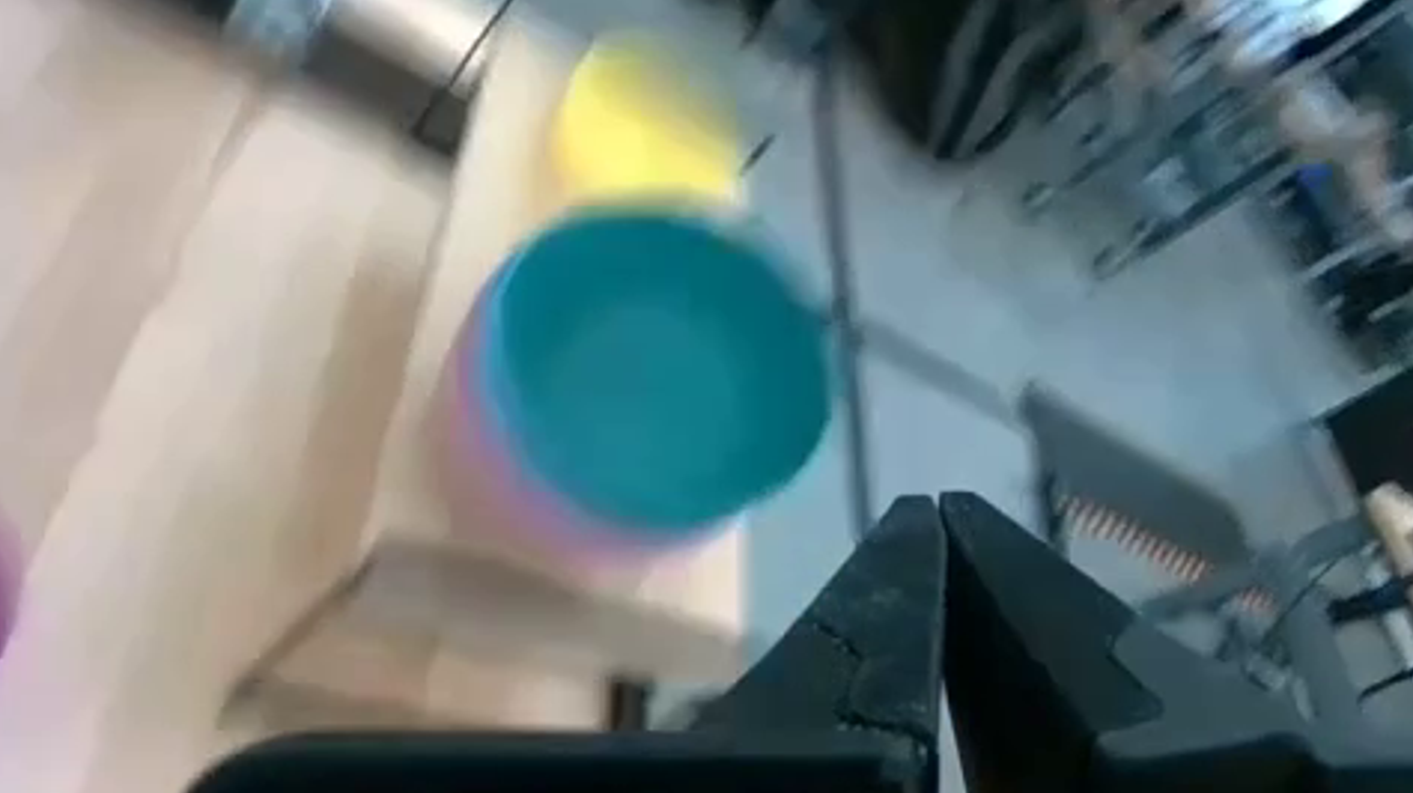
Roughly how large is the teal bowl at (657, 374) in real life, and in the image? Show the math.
Physical size ≈ 13.8 cm
Edge pixels: (549, 231), (754, 498)
Size in pixels = sqrt((754 - 549)^2 + (498 - 231)^2) = 337 px
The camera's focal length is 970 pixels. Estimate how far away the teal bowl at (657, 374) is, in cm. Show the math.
Distance from the camera = focal length * physical size / size in pixels = 970 * 13.8 / 337 = 39.7 cm
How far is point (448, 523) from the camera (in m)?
0.41
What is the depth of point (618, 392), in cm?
42.2
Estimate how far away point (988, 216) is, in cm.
359.8
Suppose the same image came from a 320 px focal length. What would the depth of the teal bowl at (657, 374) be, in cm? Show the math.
Distance from the camera = focal length * physical size / size in pixels = 320 * 13.8 / 337 = 13.1 cm
